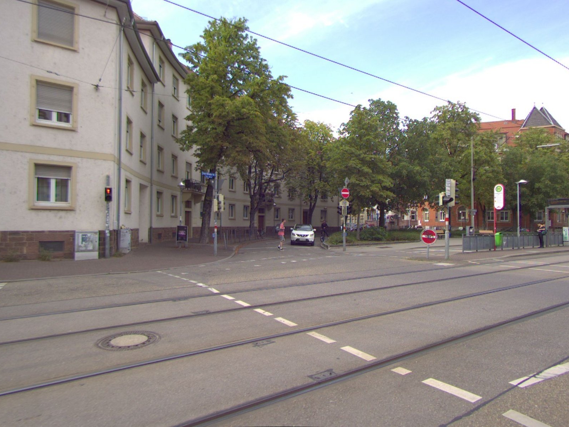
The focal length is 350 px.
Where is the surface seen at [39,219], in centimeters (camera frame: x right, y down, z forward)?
(-918, 19, 1308)

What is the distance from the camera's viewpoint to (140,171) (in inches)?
819

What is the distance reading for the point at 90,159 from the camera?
46.1 feet

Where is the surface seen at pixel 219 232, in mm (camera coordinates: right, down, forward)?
(-5790, 1634, 31252)

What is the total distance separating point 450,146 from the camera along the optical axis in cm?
4262

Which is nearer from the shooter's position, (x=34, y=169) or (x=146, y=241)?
(x=34, y=169)

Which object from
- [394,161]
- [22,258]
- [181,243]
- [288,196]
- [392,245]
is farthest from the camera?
[288,196]

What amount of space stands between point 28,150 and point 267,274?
33.6ft

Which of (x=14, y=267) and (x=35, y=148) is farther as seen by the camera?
(x=35, y=148)

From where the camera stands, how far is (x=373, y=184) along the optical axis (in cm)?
2776

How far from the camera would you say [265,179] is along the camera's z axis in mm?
37468

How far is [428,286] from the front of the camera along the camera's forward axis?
842 centimetres

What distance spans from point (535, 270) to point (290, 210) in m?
39.7

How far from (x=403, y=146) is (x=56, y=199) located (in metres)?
31.0

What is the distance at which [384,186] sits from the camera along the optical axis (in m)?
34.3

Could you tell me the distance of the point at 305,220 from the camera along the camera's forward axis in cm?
5266

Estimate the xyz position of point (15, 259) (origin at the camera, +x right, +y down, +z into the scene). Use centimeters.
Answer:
(-964, 157, 1248)

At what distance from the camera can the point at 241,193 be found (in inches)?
1626

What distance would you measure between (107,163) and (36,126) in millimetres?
2658

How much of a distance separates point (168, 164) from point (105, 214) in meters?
13.1

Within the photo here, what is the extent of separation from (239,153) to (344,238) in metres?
11.1

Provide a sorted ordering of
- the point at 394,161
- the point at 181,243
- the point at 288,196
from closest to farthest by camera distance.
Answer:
the point at 181,243, the point at 394,161, the point at 288,196

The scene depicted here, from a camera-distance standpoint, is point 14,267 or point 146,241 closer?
point 14,267
